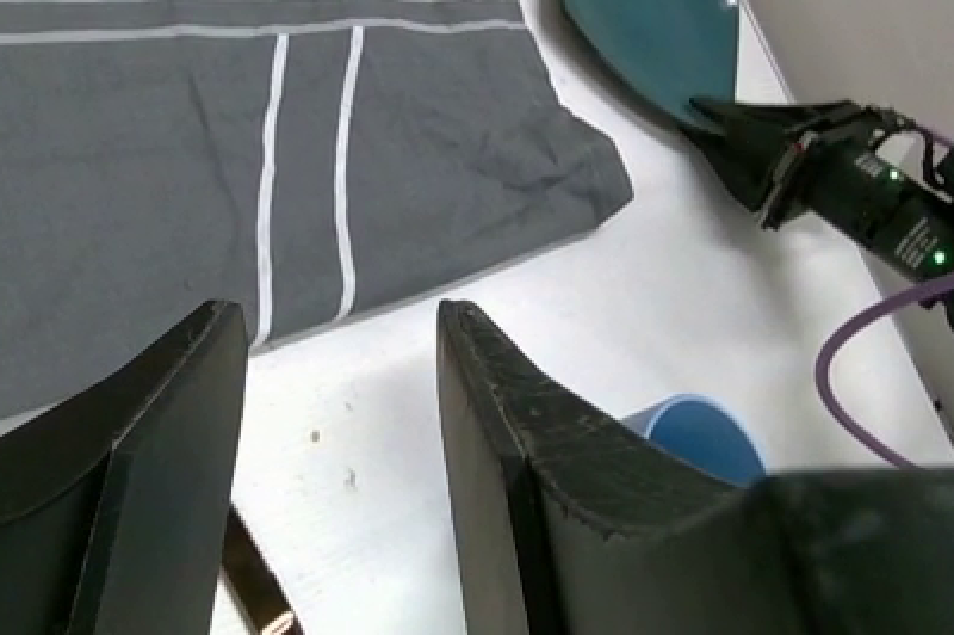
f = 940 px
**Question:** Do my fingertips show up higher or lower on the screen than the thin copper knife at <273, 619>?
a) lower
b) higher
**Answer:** b) higher

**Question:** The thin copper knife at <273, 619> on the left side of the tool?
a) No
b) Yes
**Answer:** b) Yes

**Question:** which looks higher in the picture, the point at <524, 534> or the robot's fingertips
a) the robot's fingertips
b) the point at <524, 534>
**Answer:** a) the robot's fingertips

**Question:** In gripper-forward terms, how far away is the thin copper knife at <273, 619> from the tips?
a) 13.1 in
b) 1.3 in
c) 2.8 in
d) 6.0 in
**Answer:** b) 1.3 in

